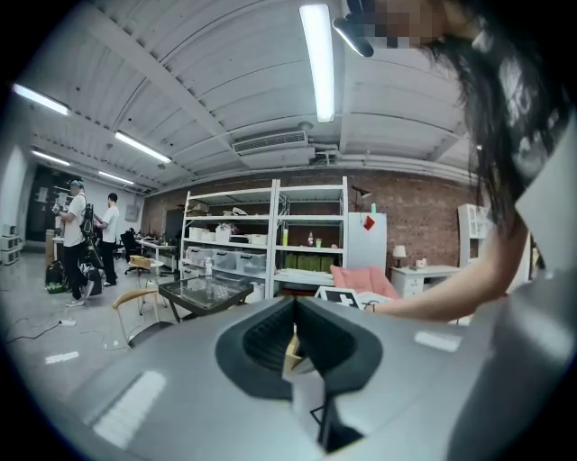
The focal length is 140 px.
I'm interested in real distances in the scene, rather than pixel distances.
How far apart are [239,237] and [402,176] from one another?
10.981ft

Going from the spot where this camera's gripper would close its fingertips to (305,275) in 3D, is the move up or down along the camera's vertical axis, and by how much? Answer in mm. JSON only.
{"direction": "down", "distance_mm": 591}

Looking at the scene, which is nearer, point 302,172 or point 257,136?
point 257,136

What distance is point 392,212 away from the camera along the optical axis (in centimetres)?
221.4

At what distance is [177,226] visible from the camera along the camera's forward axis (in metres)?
3.028

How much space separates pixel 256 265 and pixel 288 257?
532mm

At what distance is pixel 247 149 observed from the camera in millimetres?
2158

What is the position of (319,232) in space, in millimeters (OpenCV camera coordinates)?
(497, 43, 2437)

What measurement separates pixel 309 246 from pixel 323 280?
518mm

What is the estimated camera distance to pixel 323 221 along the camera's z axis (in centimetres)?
208.2

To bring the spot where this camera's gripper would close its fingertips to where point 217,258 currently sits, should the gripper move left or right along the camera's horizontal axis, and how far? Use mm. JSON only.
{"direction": "left", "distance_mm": 1247}

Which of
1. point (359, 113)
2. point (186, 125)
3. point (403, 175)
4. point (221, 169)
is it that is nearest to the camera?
point (359, 113)

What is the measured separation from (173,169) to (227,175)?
1938 mm

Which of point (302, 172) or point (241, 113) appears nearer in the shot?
point (241, 113)

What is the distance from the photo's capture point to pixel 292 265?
213.8cm

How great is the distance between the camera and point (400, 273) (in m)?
1.724

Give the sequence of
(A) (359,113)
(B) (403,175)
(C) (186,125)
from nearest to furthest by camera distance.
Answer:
1. (A) (359,113)
2. (C) (186,125)
3. (B) (403,175)

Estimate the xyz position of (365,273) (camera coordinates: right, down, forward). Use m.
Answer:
(0.856, 0.504, 1.438)

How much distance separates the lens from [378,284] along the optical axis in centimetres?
132.2

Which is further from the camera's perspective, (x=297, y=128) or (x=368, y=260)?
(x=297, y=128)

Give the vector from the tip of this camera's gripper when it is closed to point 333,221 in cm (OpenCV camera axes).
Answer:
(60.8, -19.5, 188.6)

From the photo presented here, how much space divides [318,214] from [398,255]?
1.569 m

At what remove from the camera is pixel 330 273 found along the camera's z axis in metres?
1.938

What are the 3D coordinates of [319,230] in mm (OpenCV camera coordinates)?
(498, -6, 2442)

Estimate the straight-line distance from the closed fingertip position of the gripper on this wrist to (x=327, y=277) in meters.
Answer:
1.840

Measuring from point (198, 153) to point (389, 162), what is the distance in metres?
4.039

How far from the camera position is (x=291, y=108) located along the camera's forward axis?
5.238 feet
